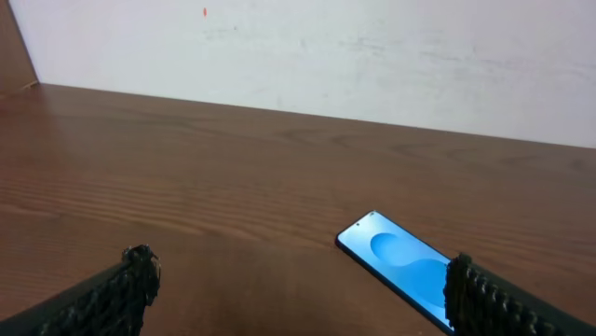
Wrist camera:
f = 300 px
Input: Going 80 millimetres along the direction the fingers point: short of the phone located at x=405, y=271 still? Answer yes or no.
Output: Yes
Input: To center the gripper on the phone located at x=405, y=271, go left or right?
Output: The answer is right.
